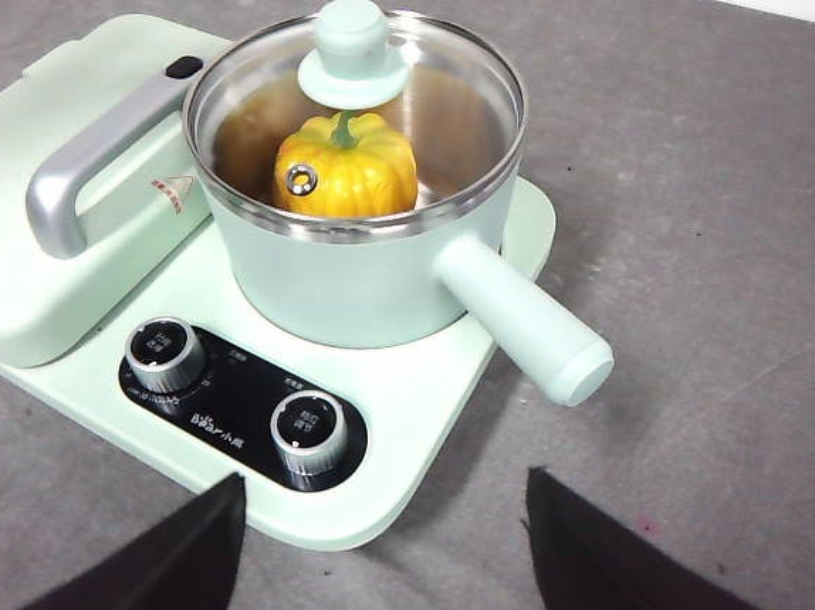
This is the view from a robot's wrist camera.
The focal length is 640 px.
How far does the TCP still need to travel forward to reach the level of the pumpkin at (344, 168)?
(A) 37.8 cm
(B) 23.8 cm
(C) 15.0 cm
B
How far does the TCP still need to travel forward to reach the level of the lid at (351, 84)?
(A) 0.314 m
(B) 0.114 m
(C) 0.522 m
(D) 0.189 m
D
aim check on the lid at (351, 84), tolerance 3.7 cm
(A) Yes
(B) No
B
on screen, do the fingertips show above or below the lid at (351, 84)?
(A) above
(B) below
B
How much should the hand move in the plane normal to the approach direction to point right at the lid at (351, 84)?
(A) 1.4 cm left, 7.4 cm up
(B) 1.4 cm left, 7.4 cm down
A
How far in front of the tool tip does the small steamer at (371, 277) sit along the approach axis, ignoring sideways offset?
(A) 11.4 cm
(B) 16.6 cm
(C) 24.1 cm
B
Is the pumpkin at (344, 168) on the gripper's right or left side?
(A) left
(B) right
A
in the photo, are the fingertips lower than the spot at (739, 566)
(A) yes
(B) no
B
